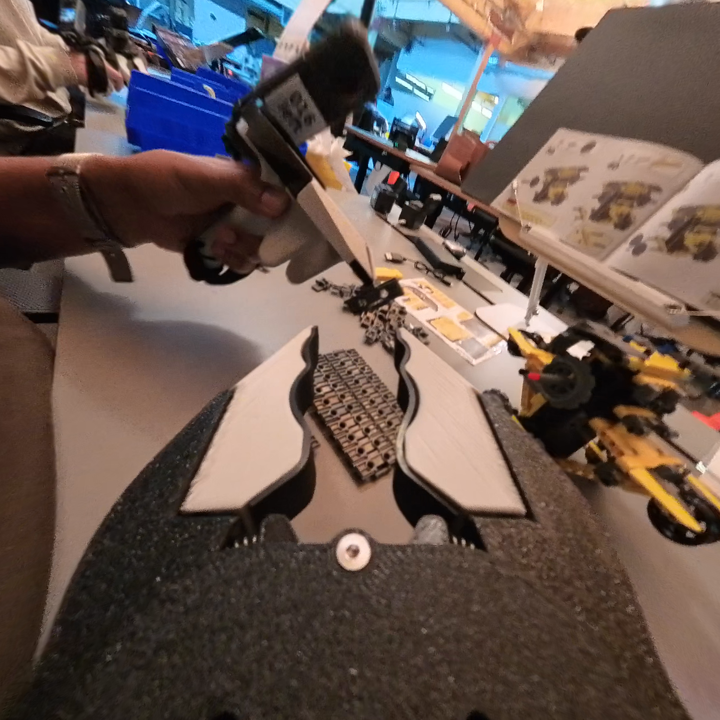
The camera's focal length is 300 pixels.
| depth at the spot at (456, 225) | 426 centimetres |
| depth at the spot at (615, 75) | 40 centimetres |
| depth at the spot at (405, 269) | 55 centimetres |
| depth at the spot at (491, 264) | 312 centimetres |
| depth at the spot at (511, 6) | 495 centimetres |
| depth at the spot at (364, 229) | 66 centimetres |
